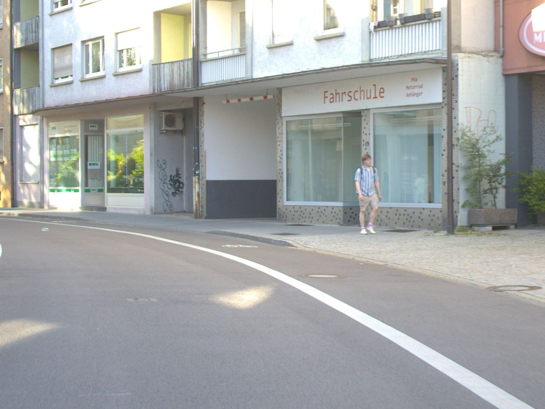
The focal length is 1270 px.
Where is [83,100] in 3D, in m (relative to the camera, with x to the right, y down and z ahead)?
(-7.20, -3.93, 48.45)

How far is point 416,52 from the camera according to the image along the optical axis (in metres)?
30.4

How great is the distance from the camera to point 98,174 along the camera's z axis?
157 feet

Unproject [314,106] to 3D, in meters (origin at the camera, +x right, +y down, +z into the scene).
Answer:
(1.15, -2.63, 34.21)

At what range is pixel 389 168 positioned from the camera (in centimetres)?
3169

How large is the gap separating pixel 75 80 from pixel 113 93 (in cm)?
565

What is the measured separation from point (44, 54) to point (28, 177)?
17.3ft

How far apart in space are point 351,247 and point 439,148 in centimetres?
618

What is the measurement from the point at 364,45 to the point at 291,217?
202 inches

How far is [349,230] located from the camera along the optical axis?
2913cm

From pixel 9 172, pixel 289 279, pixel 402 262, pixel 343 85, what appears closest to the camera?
pixel 289 279

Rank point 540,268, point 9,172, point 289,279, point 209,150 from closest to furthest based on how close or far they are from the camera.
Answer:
point 289,279
point 540,268
point 209,150
point 9,172

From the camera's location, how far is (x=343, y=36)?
108ft

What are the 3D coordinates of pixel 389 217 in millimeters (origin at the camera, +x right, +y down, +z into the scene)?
(2909, 328, 31342)

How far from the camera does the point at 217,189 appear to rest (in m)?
39.3

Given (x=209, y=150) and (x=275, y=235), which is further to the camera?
(x=209, y=150)

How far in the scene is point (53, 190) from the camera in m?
51.5

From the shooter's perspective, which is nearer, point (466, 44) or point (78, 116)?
point (466, 44)

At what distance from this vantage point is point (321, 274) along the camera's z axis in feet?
64.5

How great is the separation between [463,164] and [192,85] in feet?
41.7

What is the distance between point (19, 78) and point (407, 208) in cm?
2808

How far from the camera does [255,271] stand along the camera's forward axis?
20.1 m

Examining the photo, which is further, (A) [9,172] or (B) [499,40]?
(A) [9,172]
